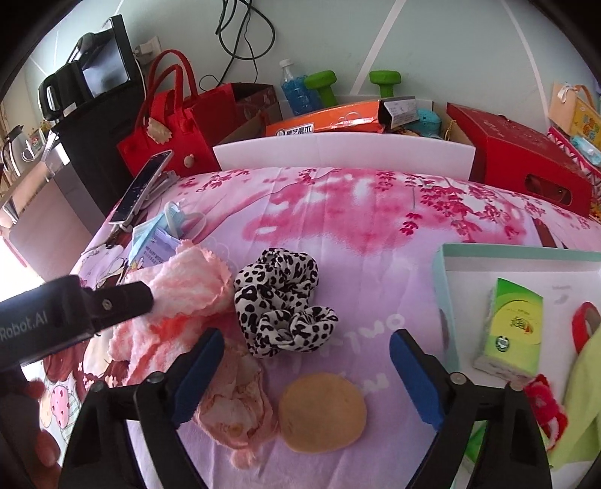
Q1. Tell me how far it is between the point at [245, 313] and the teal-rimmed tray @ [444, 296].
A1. 0.123 m

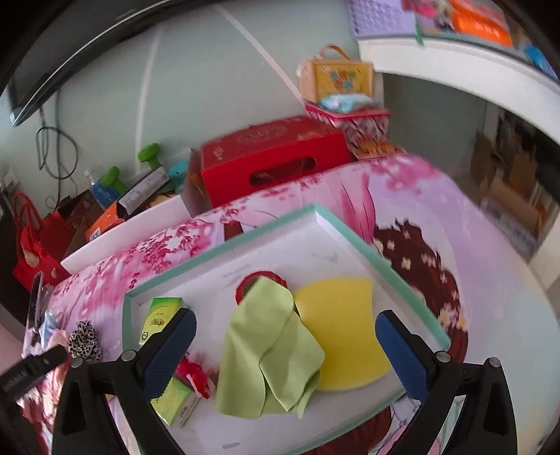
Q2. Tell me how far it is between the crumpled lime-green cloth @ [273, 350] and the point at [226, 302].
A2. 0.093 m

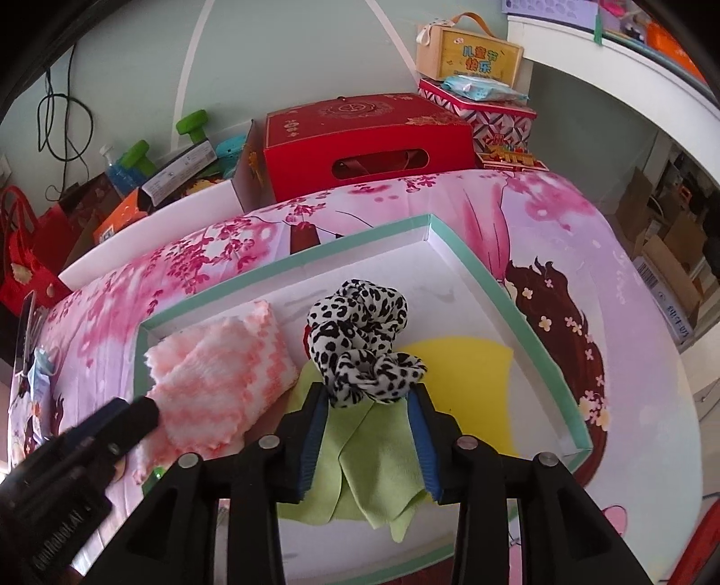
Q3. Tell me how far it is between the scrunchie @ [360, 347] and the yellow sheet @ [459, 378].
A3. 0.063 m

